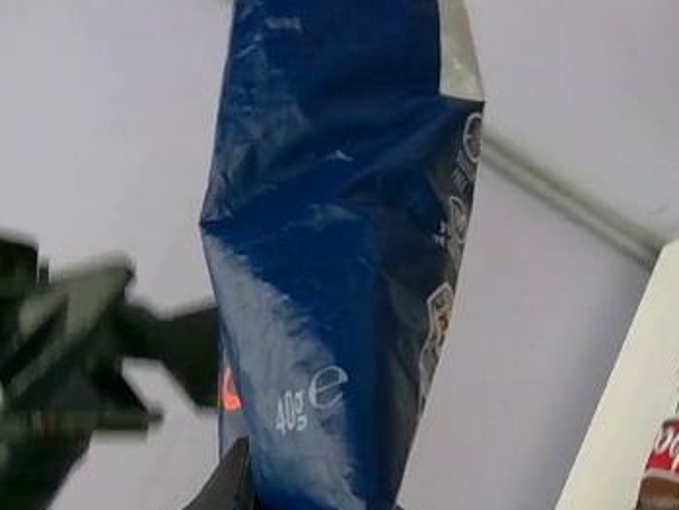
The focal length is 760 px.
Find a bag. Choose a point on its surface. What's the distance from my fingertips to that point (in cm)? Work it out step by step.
Where the fingertips would meet: at (294, 460), depth ≈ 14.9 cm
Bag: at (337, 211), depth ≈ 10.6 cm
Ahead = object depth − fingertip depth = 10.6 − 14.9 = -4.3 cm
Right of the fingertips ≈ 0.6 cm
Down from the fingertips ≈ -4.0 cm
Distance = √(ahead² + right² + down²) = √((-4.3)² + 0.6² + (-4.0)²) = 5.9 cm
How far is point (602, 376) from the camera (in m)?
0.967
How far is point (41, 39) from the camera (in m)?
0.848
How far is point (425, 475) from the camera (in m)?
0.889
